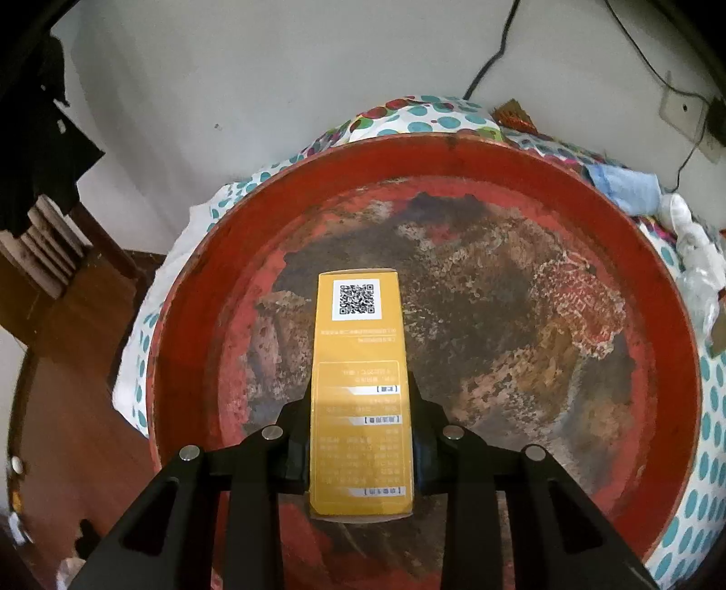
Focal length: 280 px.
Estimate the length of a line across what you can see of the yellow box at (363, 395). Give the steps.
Real size ≈ 2.9 cm
Endpoints: (311, 395), (408, 395)
Apparent size = 408 − 311 = 97 px
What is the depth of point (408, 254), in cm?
17.4
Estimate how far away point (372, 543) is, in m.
0.092
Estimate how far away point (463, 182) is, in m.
0.204
